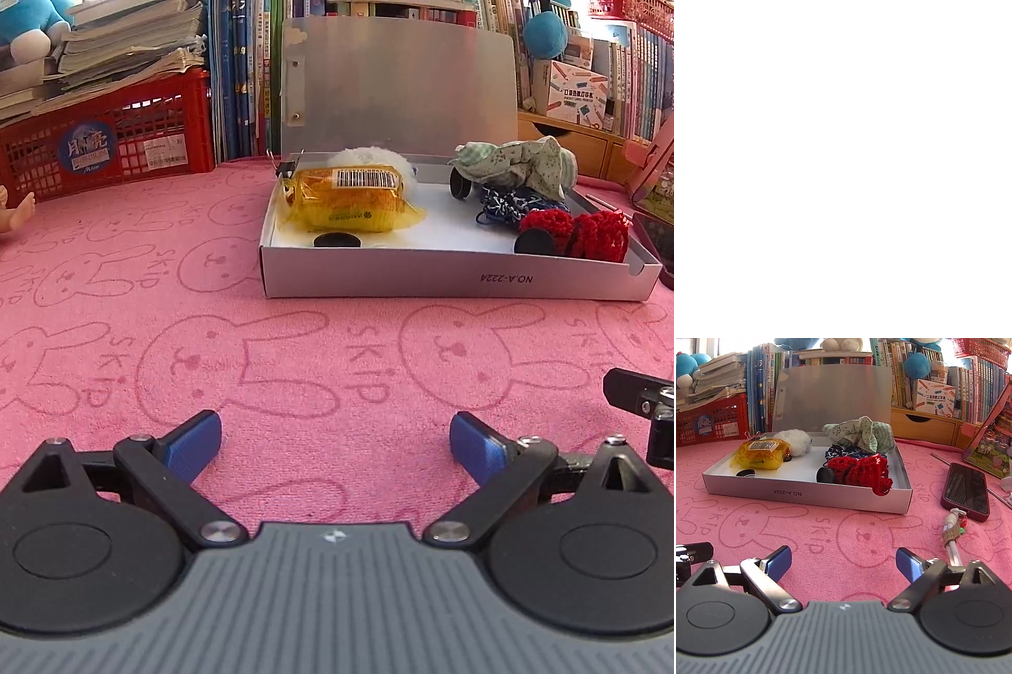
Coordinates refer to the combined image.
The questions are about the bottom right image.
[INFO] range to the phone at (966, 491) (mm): 261
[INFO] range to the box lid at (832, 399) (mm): 450
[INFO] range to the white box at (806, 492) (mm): 225
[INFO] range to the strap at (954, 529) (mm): 175
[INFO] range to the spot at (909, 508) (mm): 243
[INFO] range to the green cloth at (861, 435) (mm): 314
